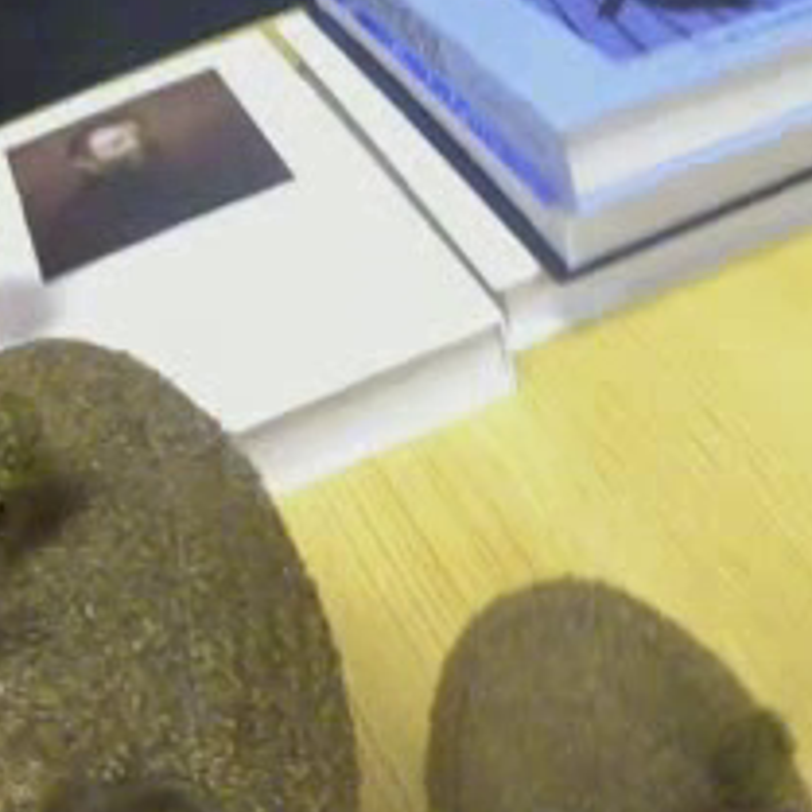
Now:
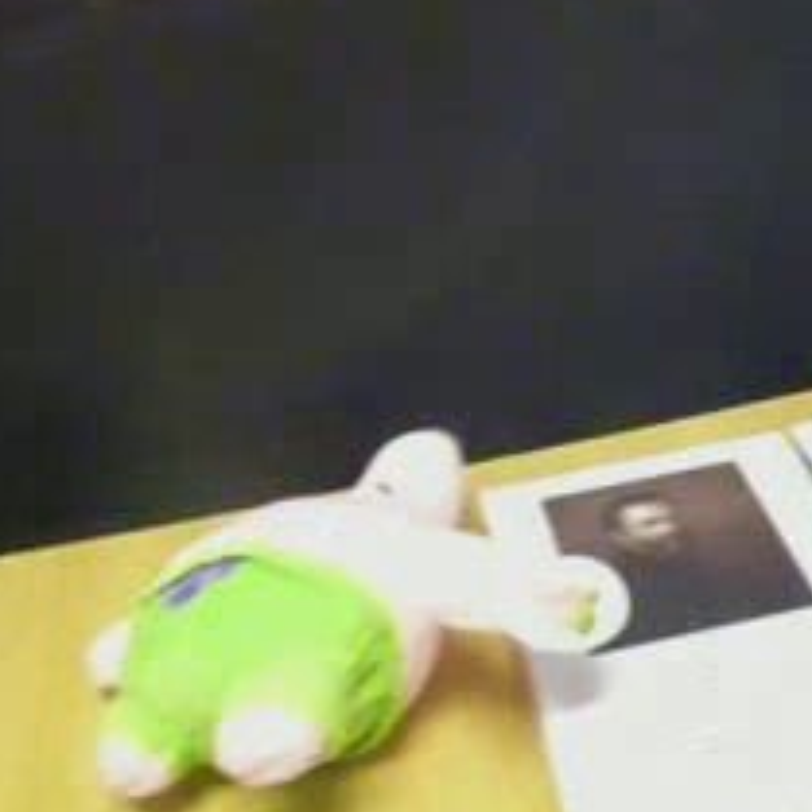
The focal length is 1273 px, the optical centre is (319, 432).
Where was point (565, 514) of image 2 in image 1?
[29, 155]
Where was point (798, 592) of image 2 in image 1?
[270, 174]
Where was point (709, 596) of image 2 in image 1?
[172, 197]
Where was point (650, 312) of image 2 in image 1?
out of view
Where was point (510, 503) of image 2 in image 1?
out of view
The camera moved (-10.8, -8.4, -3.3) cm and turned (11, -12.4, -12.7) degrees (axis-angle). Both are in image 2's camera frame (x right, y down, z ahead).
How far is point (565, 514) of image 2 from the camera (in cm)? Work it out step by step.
In image 1: (29, 155)
Lens distortion: too large to triangulate
Estimated depth ≈ 60.0 cm
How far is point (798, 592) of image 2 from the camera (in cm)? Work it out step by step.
In image 1: (270, 174)
Lens distortion: too large to triangulate
Estimated depth ≈ 51.8 cm
